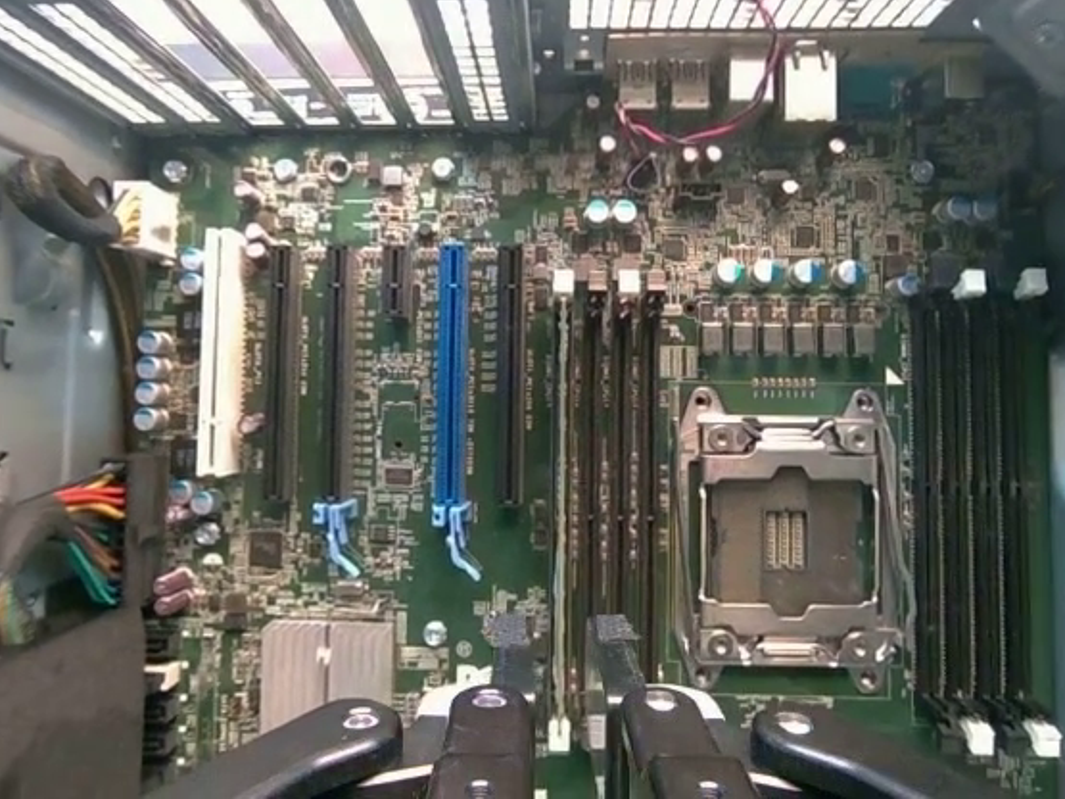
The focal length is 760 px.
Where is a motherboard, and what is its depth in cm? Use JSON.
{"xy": [710, 394], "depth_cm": 26.6}
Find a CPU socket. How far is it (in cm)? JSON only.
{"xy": [787, 573], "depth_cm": 25.8}
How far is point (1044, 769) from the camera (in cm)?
25.3
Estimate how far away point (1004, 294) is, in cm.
25.6
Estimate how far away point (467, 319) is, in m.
0.269
